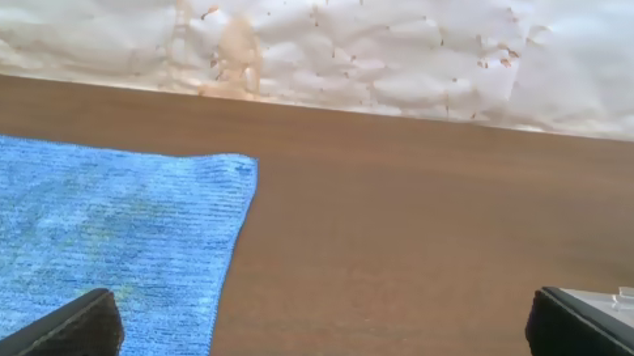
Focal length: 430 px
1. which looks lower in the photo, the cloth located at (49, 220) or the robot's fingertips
the robot's fingertips
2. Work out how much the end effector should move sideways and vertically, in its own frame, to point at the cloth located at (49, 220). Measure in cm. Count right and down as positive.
[-23.5, 12.9]
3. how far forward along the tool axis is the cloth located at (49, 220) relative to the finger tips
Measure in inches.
8.1
